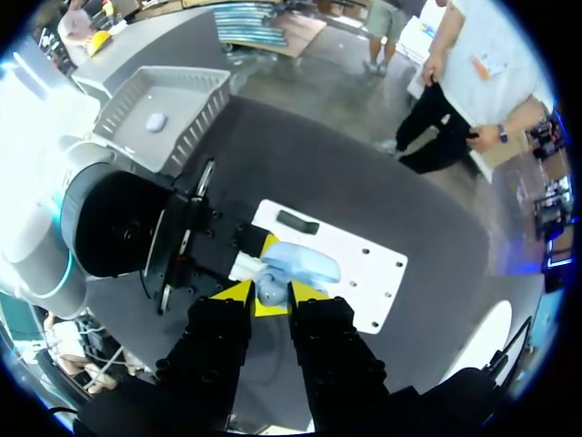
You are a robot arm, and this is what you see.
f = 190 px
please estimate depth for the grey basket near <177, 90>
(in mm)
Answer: 377
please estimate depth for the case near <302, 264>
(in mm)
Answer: 105
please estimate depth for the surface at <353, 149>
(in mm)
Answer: 341
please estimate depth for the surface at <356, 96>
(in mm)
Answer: 1155
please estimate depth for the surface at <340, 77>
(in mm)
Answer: 1191
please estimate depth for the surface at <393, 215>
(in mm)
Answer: 319
